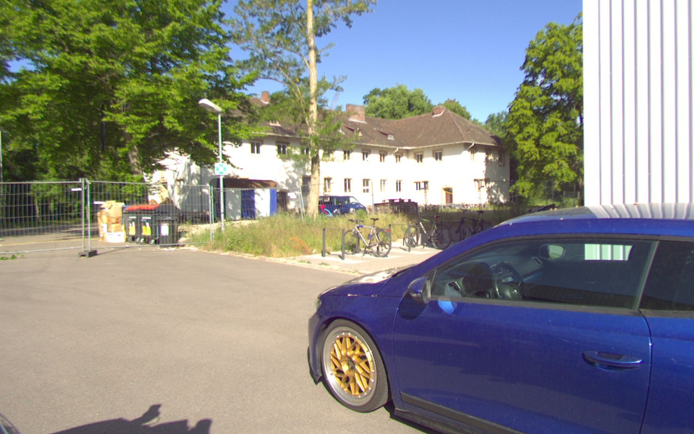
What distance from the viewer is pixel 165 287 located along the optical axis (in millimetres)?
8153

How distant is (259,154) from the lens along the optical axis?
41.9 m

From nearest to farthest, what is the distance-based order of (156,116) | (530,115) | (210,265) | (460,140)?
(210,265), (156,116), (530,115), (460,140)

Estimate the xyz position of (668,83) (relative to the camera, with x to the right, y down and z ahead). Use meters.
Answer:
(4.15, -1.68, 5.61)

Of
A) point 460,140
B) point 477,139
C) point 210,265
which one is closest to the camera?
point 210,265

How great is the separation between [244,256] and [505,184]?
154 feet

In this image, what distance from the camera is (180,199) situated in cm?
3762

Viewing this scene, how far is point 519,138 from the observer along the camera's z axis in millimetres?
44872

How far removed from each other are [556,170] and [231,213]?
2999 cm

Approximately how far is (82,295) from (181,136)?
11.0 m

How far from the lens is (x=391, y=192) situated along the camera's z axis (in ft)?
169

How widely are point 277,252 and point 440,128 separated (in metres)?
44.5

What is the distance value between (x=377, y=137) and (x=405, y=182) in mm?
6287

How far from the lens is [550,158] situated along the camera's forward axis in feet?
134

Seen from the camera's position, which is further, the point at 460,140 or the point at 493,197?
the point at 493,197

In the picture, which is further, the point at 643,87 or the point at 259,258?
the point at 259,258

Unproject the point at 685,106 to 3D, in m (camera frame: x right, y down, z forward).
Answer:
(4.23, -1.34, 5.42)

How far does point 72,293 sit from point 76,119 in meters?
14.3

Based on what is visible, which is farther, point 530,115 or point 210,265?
point 530,115

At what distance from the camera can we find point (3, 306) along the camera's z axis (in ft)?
21.8

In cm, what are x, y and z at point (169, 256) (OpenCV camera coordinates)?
(-564, 121, 1415)

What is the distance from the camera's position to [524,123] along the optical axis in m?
42.6

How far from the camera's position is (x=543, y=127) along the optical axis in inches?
1707
